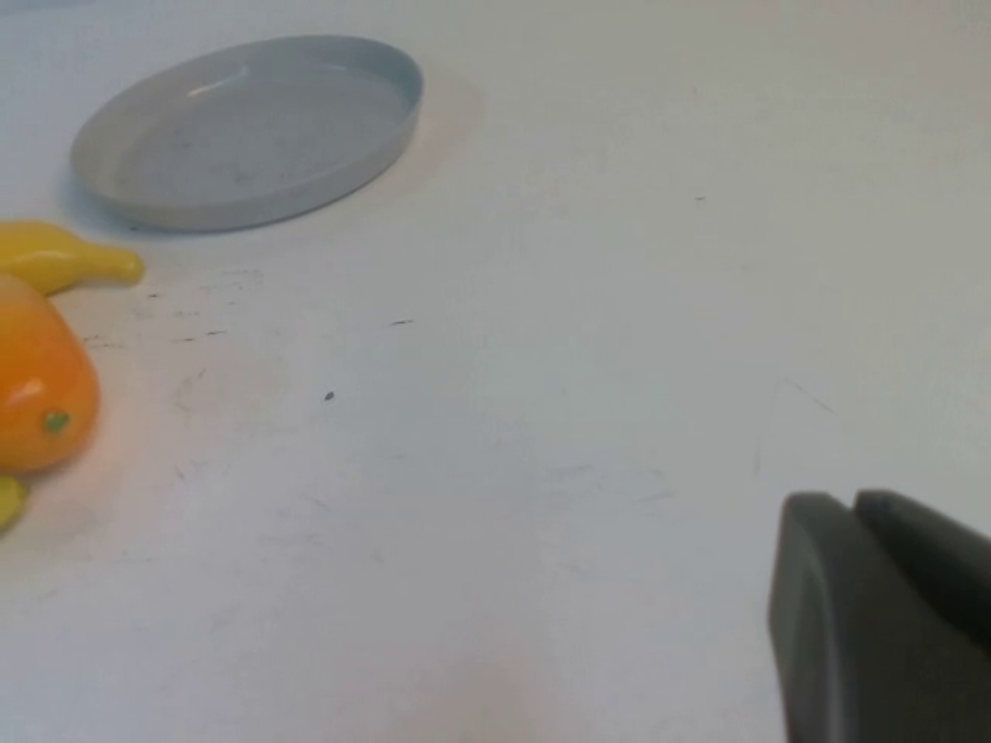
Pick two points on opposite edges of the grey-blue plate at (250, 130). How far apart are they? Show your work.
Physical span ≈ 17.6 cm
Edge pixels: (73, 173), (421, 98)
Span in pixels = √((421 − 73)² + (173 − 98)²) = 356 px
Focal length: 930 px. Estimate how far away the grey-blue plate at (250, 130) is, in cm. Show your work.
Depth = focal length × physical span / span in pixels = 930 × 17.6 / 356 = 46.0 cm
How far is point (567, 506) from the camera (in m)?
0.289
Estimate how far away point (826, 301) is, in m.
0.351
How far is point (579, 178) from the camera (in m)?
0.435
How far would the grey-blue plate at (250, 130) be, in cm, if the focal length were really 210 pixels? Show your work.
Depth = focal length × physical span / span in pixels = 210 × 17.6 / 356 = 10.4 cm
